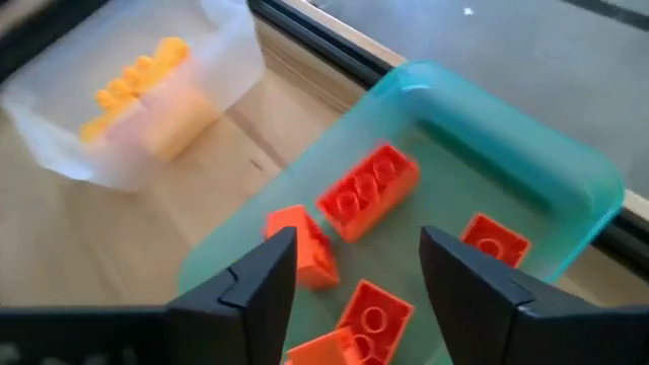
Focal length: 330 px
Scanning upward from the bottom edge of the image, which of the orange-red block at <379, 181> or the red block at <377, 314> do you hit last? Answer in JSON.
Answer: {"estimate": "the orange-red block"}
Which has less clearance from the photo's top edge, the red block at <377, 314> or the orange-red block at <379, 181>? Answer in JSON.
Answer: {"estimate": "the orange-red block"}
